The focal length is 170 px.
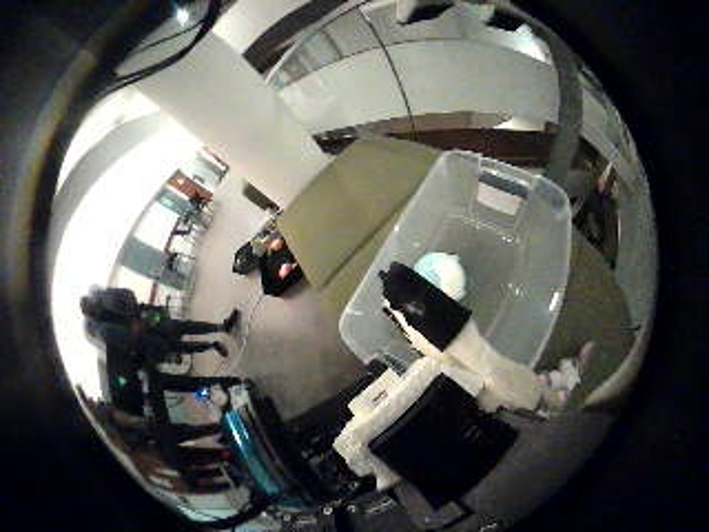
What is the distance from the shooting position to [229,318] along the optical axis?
1516 mm

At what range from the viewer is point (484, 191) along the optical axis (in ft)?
1.049

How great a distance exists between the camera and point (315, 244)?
2.227ft

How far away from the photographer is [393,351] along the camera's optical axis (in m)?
0.303

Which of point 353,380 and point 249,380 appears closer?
point 353,380

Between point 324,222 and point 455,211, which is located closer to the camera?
point 455,211

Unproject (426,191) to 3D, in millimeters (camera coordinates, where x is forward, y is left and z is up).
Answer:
(319, -158, 148)

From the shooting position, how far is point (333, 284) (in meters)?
0.572

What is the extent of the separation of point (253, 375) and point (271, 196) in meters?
1.515

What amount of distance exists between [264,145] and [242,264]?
1.353 metres

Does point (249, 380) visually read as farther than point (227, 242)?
No

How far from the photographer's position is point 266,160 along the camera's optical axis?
84.9 centimetres

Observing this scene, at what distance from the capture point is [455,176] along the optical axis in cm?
34.0

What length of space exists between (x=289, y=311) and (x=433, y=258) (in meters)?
1.221

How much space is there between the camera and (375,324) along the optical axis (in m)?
0.359

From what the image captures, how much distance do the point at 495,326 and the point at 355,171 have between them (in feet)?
2.636

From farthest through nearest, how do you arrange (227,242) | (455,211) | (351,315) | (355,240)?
1. (227,242)
2. (355,240)
3. (455,211)
4. (351,315)

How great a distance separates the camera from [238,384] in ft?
3.383

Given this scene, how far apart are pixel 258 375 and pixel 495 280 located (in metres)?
1.707

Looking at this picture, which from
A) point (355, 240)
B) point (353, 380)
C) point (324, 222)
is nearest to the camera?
point (355, 240)

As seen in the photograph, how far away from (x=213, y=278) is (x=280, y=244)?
6.641 feet

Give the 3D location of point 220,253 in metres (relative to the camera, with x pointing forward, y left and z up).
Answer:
(2.569, 2.388, 0.151)

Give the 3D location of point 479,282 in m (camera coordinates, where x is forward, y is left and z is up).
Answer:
(0.347, -0.315, -0.050)
